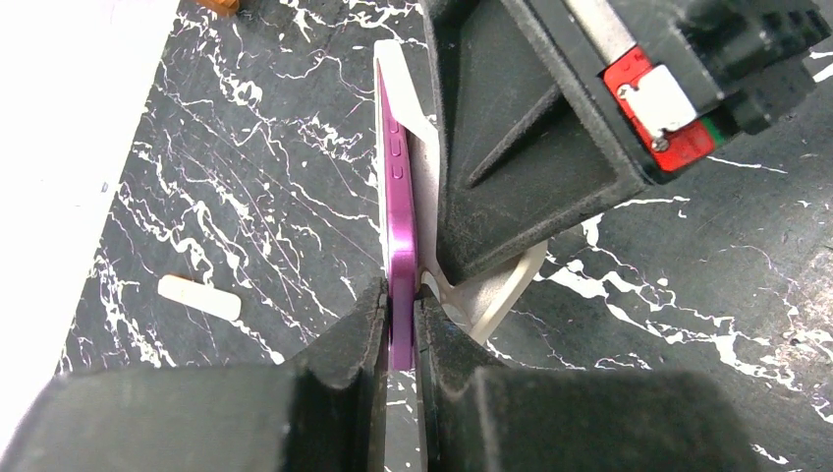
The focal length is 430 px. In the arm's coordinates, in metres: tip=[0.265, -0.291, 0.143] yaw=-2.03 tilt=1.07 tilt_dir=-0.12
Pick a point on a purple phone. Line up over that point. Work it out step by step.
Purple phone: pixel (396, 212)
Where the gripper would land: (512, 286)
Error right in the image ≈ 0.012 m, ignoring height (the point only appears left of the landing spot because of the viewpoint)
Error up in the image ≈ 0.024 m
Image right, in the arm's axes = (cos(yaw), sin(yaw)) = (cos(-2.03), sin(-2.03)) = (-0.443, -0.896)
Image up, in the arm's axes = (-sin(yaw), cos(yaw)) = (0.896, -0.443)
Move = error right × image right + error up × image up = 0.012 × (-0.443, -0.896) + 0.024 × (0.896, -0.443) = (0.016, -0.021) m
Target = tip + move = (0.265, -0.291) + (0.016, -0.021) = (0.281, -0.312) m
Length of the move = √(0.016² + (-0.021)²) = 0.026 m
Lined up to begin with (within 0.02 m)? 0.026 ≥ 0.02, so no
